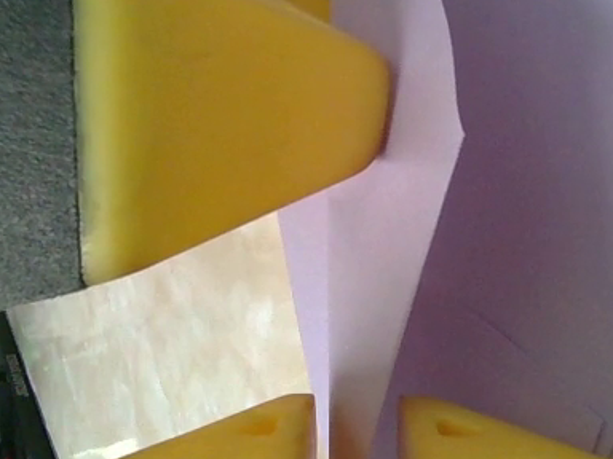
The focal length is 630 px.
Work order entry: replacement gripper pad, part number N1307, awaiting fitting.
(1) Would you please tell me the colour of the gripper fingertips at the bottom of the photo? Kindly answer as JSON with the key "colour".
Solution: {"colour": "yellow"}
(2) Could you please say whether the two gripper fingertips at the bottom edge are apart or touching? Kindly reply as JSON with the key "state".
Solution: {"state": "apart"}
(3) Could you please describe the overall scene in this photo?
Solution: This is a close-up view from a gripper, with two yellow fingertips at the bottom edge and a large, smooth yellow object at the upper left. Pale purple, paper-like material with a crease or edge fills much of the middle and right. A cream-coloured, mottled surface lies at the lower left, with a grey, textured area at the far left.
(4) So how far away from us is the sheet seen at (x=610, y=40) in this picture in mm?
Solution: 78 millimeters
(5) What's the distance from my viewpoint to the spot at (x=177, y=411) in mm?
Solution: 207 millimeters
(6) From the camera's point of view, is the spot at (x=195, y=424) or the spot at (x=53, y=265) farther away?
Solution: the spot at (x=195, y=424)
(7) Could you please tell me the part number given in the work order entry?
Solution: It is N1307.
